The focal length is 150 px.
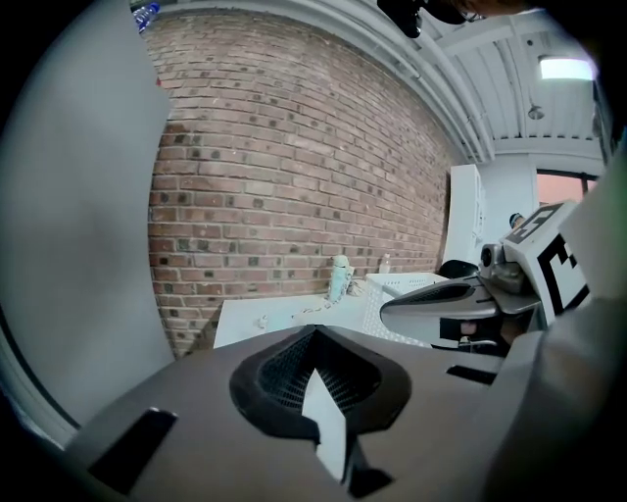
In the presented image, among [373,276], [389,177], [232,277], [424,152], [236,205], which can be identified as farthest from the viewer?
[424,152]

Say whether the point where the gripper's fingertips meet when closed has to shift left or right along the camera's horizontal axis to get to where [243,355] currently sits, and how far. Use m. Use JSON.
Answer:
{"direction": "left", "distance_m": 0.043}

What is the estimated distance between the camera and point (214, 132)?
41.2 cm

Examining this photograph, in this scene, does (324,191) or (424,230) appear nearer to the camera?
(324,191)

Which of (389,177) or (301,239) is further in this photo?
(389,177)

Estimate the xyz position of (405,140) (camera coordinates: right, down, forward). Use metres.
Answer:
(0.656, -0.814, 0.813)

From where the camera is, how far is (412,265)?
42.47 inches

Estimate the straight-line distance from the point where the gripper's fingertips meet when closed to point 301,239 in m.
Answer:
0.556

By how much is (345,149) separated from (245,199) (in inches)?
21.30

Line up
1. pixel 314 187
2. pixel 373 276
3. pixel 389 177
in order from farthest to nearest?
1. pixel 389 177
2. pixel 314 187
3. pixel 373 276

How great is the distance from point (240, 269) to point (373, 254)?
723 mm

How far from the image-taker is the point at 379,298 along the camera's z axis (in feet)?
1.133

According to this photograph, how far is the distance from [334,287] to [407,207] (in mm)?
783

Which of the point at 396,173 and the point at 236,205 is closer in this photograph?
the point at 236,205

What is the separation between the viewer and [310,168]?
23.61 inches

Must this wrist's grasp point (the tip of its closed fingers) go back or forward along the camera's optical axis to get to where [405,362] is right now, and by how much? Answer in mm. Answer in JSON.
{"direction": "back", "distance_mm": 59}

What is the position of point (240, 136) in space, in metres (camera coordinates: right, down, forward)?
(-0.287, -0.459, 0.458)

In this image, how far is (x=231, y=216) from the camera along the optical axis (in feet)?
1.691

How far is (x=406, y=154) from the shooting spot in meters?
0.835

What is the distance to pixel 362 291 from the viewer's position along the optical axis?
753 mm

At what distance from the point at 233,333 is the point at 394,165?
46.72 inches

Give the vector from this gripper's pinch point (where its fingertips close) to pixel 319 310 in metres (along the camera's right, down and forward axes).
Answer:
(0.017, 0.181, 0.479)

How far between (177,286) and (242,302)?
0.280 meters

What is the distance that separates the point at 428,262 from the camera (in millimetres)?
1199

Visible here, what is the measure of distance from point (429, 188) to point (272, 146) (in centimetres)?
126.7

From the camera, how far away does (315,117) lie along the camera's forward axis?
554 mm

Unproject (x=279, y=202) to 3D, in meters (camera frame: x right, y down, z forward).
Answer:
(-0.139, -0.210, 0.580)
